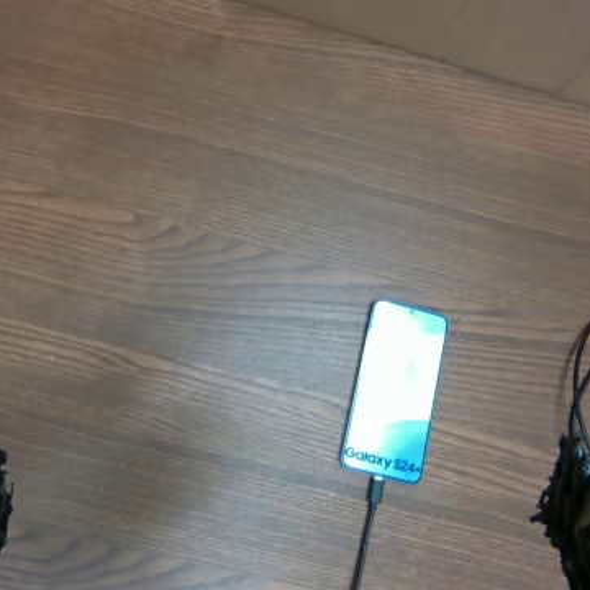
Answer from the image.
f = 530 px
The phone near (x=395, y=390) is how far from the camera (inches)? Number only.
19.3
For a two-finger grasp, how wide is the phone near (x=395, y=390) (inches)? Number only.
3.0
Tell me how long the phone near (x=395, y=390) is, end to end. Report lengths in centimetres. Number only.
15.6
